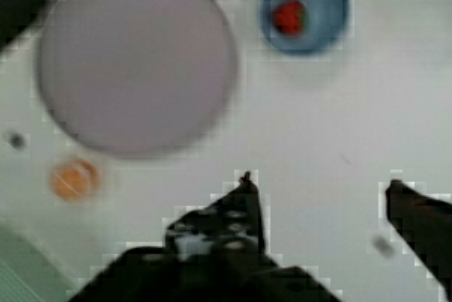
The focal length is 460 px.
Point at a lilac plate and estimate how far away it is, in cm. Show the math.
Position in the image: (135, 57)
Endpoints: (36, 59), (236, 59)
Apparent size = 236 - 36 = 200 px
Real size: about 23.8 cm
Depth = focal length * real size / apparent size = 460 * 23.8 / 200 = 54.7 cm
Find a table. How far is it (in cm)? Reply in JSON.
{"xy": [389, 122], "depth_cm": 55.8}
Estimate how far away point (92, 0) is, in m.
0.547
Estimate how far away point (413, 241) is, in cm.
15.7
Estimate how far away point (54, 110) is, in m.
0.552
